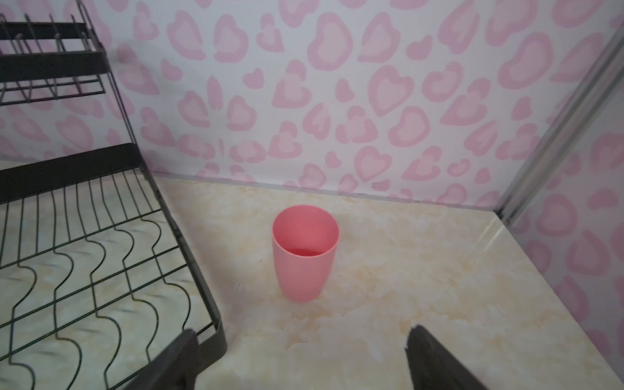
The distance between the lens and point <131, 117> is 466 millimeters.
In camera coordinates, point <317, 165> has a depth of 509 millimeters.
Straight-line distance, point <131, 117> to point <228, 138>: 191 millimeters.
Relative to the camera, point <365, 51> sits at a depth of 395 millimeters.
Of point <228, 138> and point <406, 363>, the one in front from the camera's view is point <406, 363>.
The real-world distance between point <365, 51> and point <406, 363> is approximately 408 millimeters.
